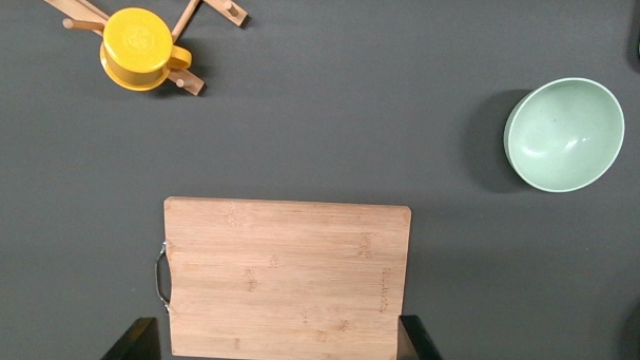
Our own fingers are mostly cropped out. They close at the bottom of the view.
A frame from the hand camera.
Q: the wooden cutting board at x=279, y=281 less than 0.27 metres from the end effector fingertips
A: No
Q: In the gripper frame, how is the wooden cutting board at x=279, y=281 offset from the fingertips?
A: 0.026 metres to the left, 0.102 metres down, 0.397 metres forward
